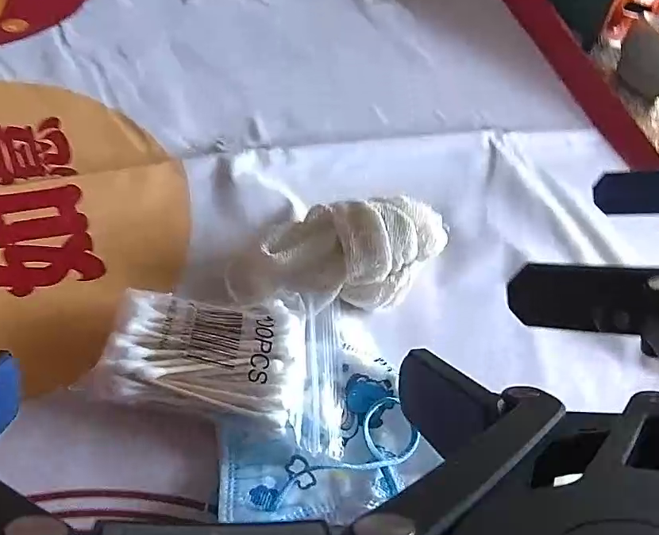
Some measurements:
1. Estimate the camera's range to pixel (390, 11). (Unit: centimetres)
53.8cm.
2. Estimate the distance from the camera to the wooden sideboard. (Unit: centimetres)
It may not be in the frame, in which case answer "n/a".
n/a
3. Which is closer to the camera if you compare pixel (550, 219) and the knotted white cloth? It may not be in the frame, in which case answer "n/a".
The knotted white cloth.
